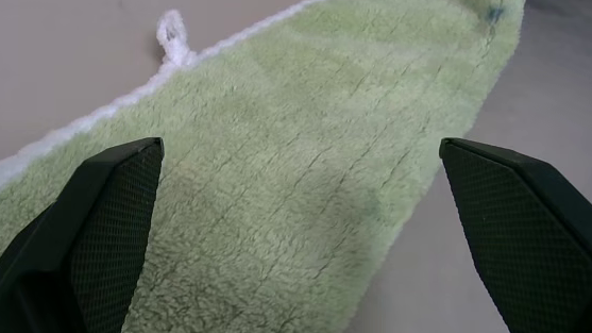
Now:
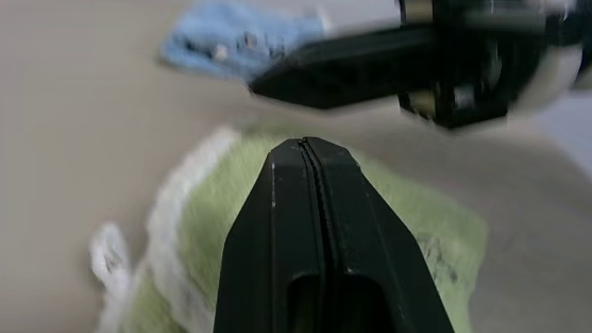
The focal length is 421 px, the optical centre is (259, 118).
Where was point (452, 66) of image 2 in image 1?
out of view
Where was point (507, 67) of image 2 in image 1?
out of view
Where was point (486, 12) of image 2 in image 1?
out of view
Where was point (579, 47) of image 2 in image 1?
out of view
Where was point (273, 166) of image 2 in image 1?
on the gripper
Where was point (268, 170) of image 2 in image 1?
on the gripper
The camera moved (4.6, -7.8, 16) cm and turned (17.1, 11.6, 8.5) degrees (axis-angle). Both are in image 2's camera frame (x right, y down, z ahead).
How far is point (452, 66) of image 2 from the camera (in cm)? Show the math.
In image 1: out of view, so can't triangulate
Estimated depth ≈ 16.1 cm
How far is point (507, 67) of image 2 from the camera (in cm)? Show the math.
In image 1: out of view, so can't triangulate
Estimated depth ≈ 15.6 cm
